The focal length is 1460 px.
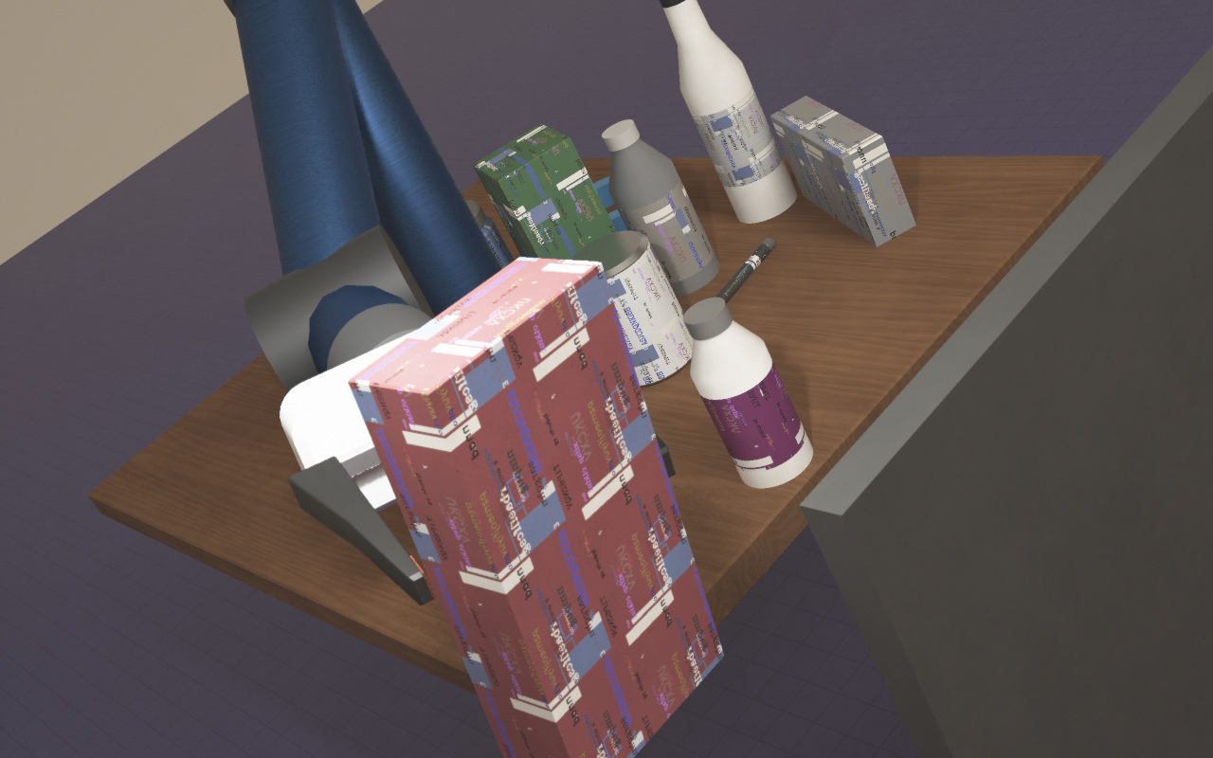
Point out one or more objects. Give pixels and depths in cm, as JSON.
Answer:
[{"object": "pen", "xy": [747, 269], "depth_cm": 125.8}, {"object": "bottle", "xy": [745, 397], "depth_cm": 96.2}]

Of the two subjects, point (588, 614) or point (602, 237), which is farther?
point (602, 237)

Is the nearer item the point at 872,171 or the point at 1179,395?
the point at 1179,395

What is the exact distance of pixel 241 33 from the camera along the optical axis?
816 millimetres

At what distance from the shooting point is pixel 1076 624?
610 mm

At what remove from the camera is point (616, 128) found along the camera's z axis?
124.3 cm

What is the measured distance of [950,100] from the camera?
2.882 meters

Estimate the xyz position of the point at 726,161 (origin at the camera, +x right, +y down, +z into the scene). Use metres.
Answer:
(0.108, -0.196, 1.316)

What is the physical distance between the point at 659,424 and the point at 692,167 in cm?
46.8

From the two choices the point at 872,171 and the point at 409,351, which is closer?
the point at 409,351

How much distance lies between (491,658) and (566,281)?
0.132 metres

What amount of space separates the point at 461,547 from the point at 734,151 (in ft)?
2.909

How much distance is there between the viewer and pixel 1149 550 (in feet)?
2.108

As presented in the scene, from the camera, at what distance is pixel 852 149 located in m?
1.173

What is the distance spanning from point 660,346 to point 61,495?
2.413 meters

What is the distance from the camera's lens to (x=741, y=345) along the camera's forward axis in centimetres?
95.7

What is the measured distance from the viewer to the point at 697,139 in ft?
10.805

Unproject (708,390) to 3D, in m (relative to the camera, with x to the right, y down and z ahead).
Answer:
(0.068, 0.008, 0.966)
